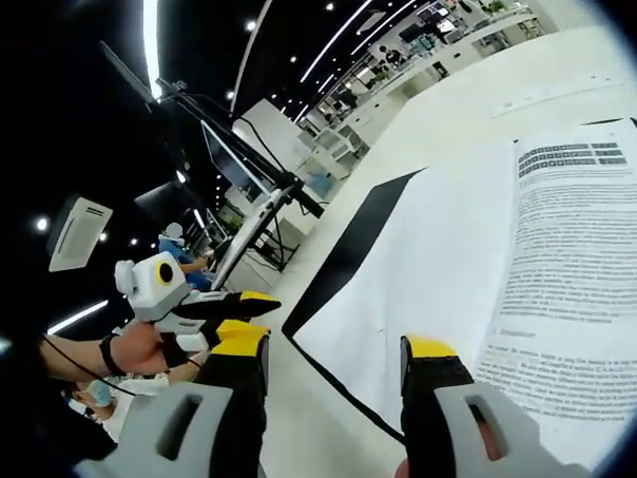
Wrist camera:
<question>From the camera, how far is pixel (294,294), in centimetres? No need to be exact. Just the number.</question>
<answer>39</answer>
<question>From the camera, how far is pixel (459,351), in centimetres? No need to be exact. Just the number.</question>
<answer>11</answer>
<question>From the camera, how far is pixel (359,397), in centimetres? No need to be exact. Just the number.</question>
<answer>14</answer>
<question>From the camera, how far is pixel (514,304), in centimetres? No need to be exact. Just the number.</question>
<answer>9</answer>
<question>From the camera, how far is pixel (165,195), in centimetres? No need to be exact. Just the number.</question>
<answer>140</answer>
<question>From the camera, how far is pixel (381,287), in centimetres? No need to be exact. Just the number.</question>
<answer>22</answer>
